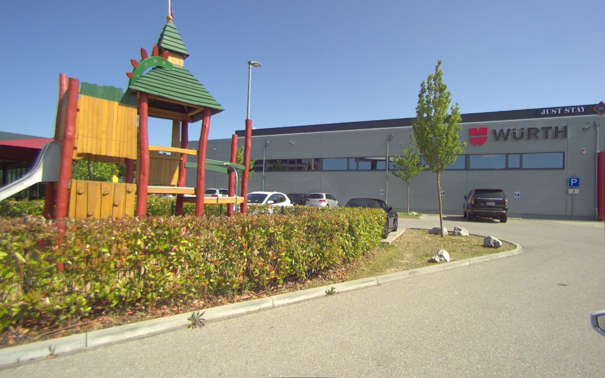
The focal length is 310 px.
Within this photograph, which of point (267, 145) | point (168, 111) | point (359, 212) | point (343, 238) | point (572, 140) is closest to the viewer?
point (343, 238)

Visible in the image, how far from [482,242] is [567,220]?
560 inches

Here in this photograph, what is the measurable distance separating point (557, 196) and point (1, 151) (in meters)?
30.5

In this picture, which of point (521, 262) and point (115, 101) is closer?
point (115, 101)

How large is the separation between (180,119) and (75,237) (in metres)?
5.02

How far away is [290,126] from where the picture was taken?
62.8 m

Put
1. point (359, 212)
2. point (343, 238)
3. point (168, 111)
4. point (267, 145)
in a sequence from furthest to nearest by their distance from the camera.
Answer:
point (267, 145), point (168, 111), point (359, 212), point (343, 238)

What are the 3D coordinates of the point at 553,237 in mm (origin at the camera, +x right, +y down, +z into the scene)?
(8865, 1601, 11070)

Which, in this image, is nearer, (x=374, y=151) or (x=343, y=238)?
(x=343, y=238)

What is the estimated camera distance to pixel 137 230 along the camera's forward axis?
3325 millimetres

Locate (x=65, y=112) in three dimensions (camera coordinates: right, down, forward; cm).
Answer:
(-413, -130, 534)

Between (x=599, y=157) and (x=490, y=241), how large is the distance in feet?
59.4

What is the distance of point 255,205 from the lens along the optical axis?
416 inches

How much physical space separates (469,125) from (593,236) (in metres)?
13.7

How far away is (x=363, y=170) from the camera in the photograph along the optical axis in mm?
26838

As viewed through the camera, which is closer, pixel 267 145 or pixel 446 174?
pixel 446 174

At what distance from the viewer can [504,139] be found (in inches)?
895

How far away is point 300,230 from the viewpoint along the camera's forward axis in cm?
477

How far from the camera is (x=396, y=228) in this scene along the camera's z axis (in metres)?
12.8

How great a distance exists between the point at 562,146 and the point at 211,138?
30442mm

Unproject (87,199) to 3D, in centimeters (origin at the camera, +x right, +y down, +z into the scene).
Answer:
(-390, 15, 556)

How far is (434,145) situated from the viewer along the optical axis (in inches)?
410

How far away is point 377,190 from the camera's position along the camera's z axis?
26410mm
